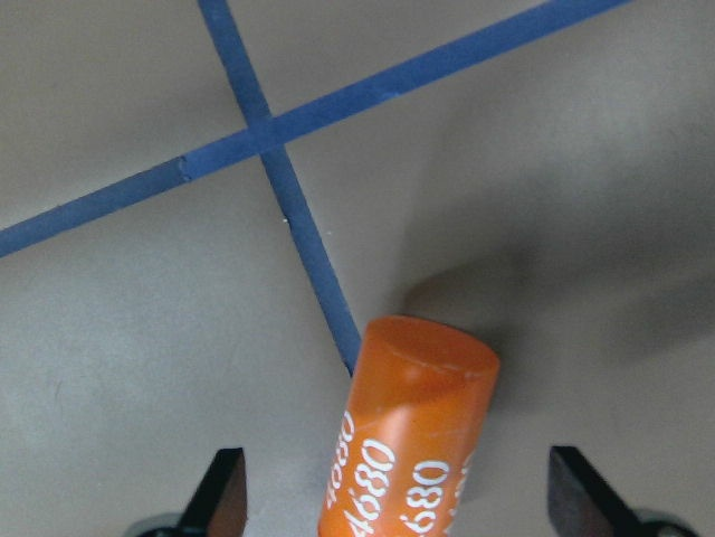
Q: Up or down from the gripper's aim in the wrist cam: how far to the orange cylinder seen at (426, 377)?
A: Up by 2.5 cm.
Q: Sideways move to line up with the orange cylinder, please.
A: Right by 0.8 cm.
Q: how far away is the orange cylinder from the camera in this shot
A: Approx. 15.7 cm.
